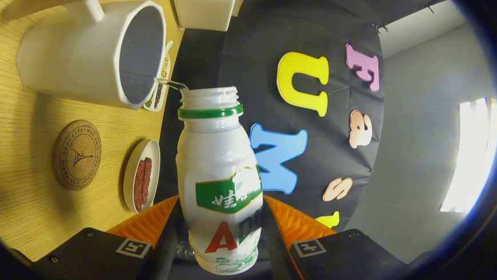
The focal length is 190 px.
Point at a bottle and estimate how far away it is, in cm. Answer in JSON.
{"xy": [221, 190], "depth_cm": 9.8}
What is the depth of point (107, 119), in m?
0.237
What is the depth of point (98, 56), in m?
0.081
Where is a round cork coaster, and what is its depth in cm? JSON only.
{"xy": [78, 146], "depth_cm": 16.3}
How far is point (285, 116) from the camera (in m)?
0.721
